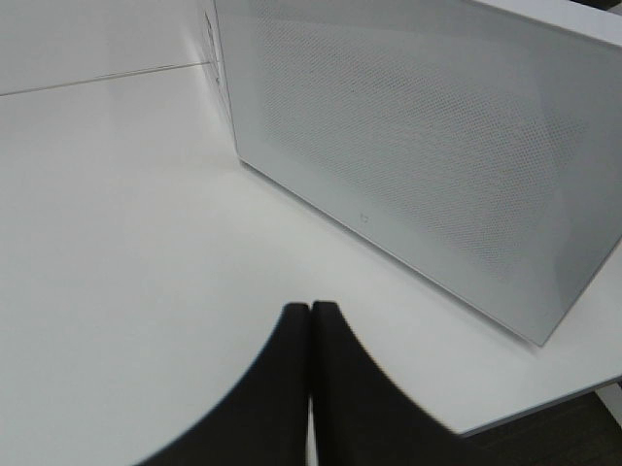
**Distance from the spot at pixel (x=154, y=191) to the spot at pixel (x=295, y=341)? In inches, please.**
18.1 inches

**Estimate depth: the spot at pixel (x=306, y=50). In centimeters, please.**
38.1 centimeters

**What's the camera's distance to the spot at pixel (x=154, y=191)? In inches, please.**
20.6 inches

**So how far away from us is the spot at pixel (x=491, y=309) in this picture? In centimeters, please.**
39.6 centimeters

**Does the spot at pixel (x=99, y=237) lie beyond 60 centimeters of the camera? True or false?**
false

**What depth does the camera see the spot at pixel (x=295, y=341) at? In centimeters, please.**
9.5 centimeters

